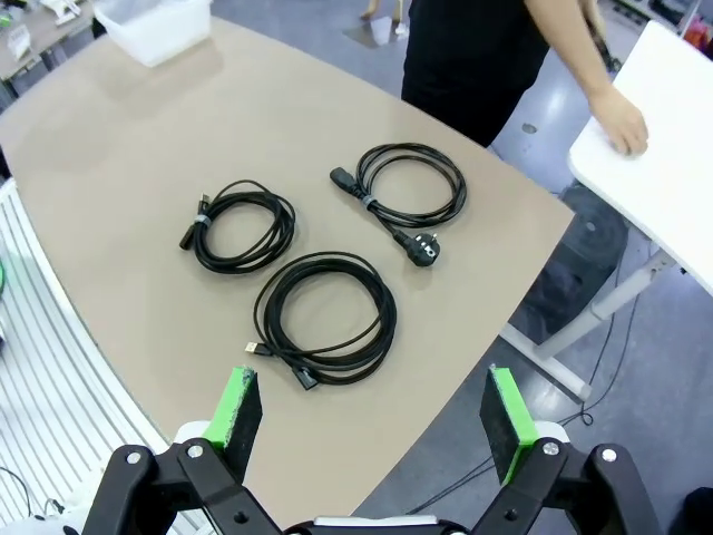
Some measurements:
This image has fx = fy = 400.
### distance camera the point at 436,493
It's about 116.6 centimetres away.

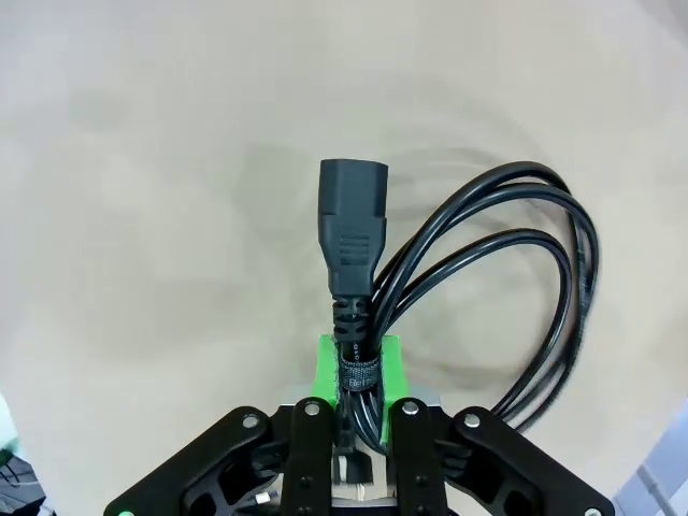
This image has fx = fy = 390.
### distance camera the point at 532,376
It's about 20.9 centimetres away.

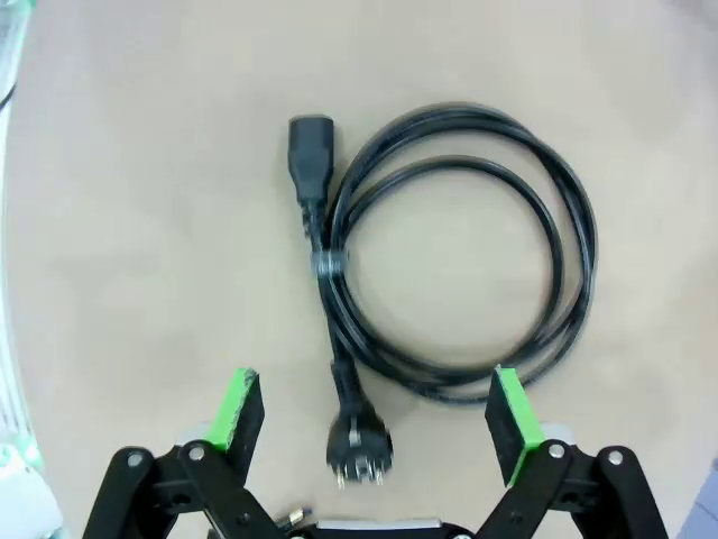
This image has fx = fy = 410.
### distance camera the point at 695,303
It's about 21.4 centimetres away.

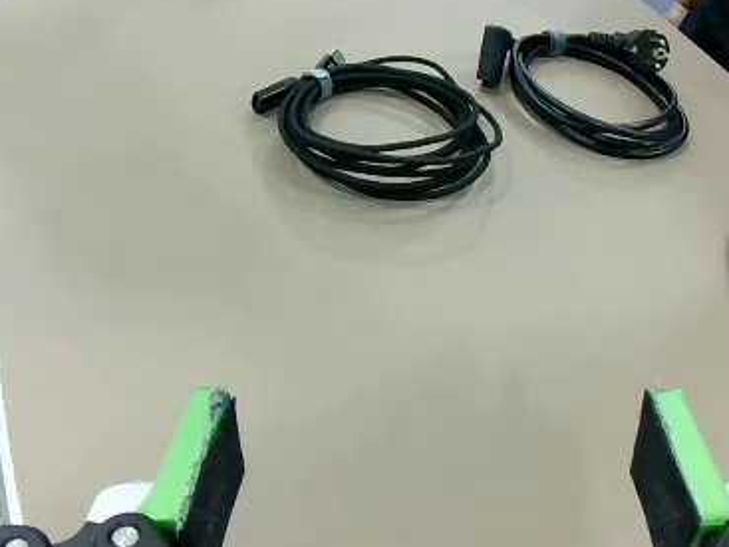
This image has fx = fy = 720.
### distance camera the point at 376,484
It's about 30.0 centimetres away.

